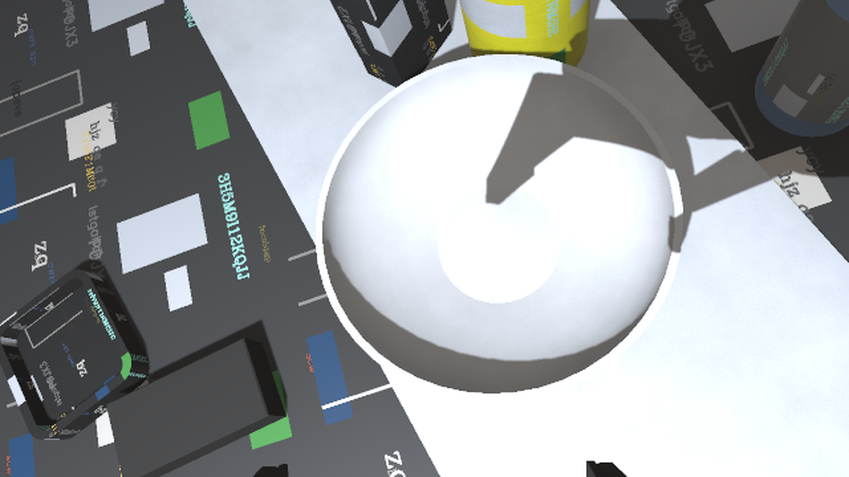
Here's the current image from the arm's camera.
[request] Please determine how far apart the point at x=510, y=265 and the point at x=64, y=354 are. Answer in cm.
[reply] around 25.9cm
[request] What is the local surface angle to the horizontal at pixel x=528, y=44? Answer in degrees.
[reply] around 90°
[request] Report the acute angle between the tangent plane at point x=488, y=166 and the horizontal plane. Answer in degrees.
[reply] around 26°
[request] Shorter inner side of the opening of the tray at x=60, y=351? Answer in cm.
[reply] around 5.8cm
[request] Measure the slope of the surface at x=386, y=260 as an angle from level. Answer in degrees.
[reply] around 34°
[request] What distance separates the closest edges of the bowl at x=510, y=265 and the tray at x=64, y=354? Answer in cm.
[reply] around 12.7cm
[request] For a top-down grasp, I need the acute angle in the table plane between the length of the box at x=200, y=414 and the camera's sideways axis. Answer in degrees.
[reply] around 24°
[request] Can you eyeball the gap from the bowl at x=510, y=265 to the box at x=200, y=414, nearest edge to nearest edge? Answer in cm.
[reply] around 6.1cm
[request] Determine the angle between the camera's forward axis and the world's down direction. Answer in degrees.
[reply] around 21°
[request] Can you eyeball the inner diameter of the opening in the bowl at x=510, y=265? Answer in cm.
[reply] around 15.9cm
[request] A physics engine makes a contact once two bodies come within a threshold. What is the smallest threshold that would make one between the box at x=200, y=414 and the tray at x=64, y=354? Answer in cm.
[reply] around 0.7cm
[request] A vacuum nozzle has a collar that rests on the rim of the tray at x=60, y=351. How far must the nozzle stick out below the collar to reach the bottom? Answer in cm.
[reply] around 1.1cm
